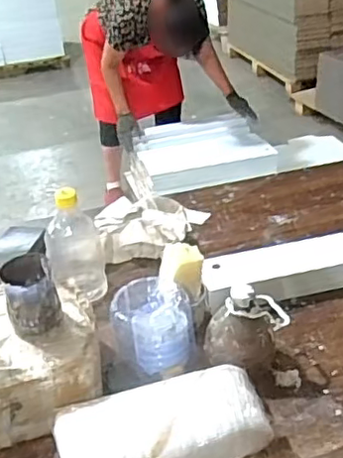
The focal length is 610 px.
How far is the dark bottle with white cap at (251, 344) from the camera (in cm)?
79.7
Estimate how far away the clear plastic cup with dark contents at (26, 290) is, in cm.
75.0
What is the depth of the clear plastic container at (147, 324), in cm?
81.4
